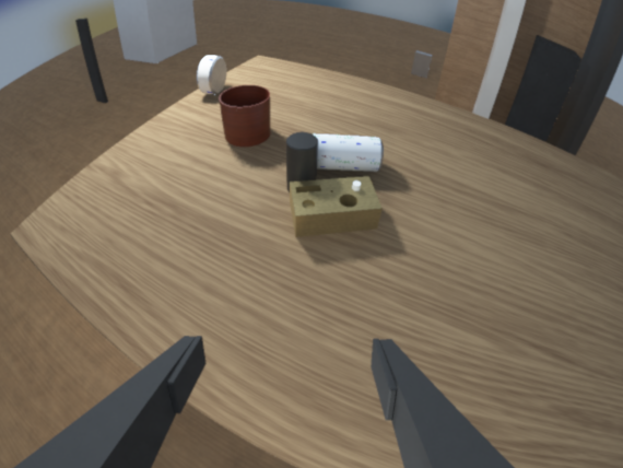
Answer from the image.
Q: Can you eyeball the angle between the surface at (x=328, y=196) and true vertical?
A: 89°
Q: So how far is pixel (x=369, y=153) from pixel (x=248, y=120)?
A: 0.200 metres
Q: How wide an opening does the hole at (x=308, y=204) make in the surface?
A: 0.016 metres
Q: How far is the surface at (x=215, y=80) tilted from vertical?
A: 0°
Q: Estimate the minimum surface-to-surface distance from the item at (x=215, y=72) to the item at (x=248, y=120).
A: 0.121 metres
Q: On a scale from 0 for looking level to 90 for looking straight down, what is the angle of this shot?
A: 50°
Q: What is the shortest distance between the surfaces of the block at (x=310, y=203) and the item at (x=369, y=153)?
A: 0.043 metres
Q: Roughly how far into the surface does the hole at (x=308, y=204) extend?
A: 0.005 metres
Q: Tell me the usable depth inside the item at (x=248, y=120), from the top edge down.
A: 0.070 metres
